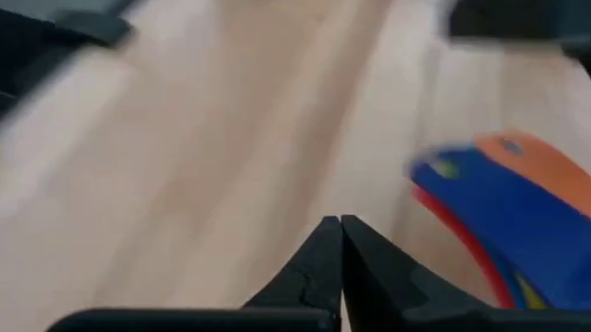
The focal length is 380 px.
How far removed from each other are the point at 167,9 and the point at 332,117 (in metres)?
0.161

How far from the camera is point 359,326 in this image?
8.1 centimetres

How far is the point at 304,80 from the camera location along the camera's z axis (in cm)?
25.5

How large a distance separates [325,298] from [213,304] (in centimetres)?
12.0

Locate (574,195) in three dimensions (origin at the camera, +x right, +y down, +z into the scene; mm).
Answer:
(98, 10, 131)

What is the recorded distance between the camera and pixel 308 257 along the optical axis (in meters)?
0.077

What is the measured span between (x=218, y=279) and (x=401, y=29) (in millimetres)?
235

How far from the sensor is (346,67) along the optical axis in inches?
10.46

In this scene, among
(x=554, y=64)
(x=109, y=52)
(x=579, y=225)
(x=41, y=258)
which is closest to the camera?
(x=579, y=225)

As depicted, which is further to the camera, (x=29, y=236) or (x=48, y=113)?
(x=48, y=113)

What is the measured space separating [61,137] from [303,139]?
13.7 cm

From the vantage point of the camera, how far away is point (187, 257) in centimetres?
17.8

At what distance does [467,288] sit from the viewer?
6.97 inches

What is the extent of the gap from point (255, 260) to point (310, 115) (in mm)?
99

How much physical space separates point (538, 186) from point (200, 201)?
0.150 metres

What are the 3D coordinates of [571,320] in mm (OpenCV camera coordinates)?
(25, 14, 34)

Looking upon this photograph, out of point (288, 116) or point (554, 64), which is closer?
point (288, 116)

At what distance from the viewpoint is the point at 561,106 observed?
0.840 feet

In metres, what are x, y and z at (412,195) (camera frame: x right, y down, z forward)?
(0.064, 0.016, 0.206)

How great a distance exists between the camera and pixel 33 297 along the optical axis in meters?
0.163

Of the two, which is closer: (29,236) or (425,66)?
(29,236)

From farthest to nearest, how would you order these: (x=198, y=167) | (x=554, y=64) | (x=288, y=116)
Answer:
(x=554, y=64), (x=288, y=116), (x=198, y=167)

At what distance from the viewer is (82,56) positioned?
0.255 meters
